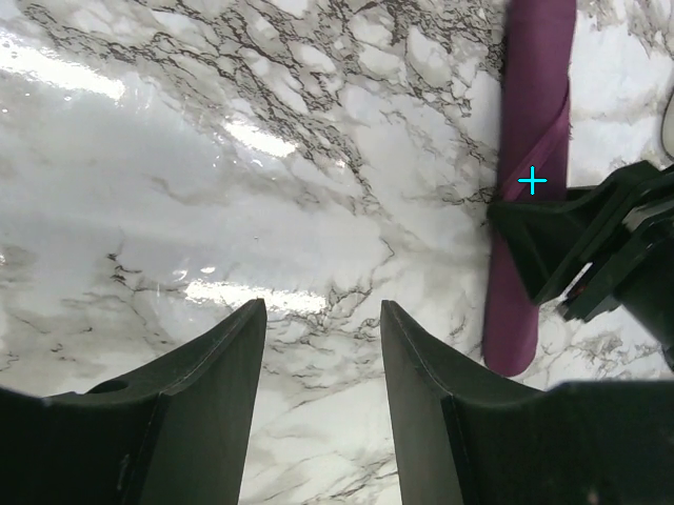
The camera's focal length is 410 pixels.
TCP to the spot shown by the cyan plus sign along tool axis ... 0.132 metres
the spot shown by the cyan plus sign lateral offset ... 0.134 metres right
